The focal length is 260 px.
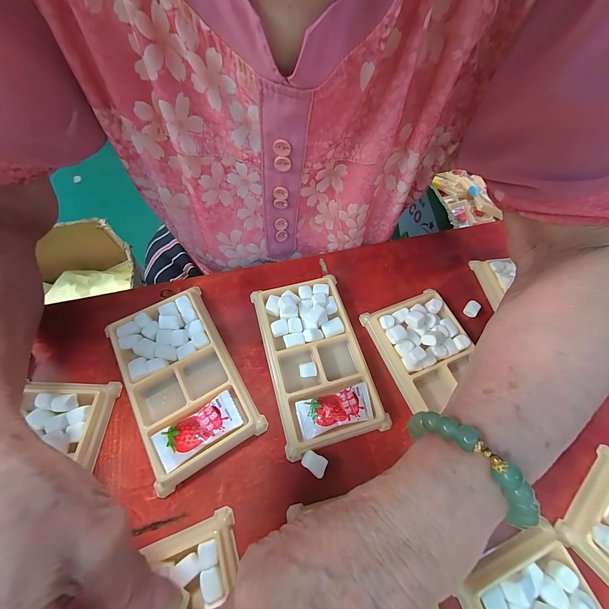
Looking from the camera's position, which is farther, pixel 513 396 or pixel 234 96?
pixel 234 96

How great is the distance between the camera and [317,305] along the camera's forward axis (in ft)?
0.727

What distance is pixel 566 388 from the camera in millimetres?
121

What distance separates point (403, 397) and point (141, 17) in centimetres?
28.6

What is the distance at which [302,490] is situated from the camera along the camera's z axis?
17.9cm

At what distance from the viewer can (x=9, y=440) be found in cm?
10.4

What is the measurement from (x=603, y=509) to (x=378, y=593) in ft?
0.647

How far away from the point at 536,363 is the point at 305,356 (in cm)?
14.6

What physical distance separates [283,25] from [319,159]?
7.6 centimetres

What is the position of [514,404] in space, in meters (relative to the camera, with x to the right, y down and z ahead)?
(0.096, 0.046, 0.120)

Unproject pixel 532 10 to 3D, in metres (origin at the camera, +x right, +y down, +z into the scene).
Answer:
(0.109, -0.141, 0.125)

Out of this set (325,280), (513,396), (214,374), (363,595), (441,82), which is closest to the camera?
(363,595)

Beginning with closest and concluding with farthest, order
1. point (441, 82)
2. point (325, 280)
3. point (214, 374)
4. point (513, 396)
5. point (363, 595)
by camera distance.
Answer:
point (363, 595) → point (513, 396) → point (441, 82) → point (214, 374) → point (325, 280)

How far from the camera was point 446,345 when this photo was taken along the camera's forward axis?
218 mm

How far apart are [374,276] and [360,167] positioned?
98 millimetres

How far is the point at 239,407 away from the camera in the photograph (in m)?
0.193

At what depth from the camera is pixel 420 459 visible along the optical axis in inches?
4.57

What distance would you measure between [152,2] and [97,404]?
244 millimetres

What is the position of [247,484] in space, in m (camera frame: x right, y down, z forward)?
(-0.040, 0.125, 0.181)

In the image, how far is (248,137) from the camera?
0.612 ft

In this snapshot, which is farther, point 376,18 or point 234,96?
point 234,96

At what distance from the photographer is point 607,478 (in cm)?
18.7

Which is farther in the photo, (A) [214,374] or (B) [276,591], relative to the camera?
(A) [214,374]
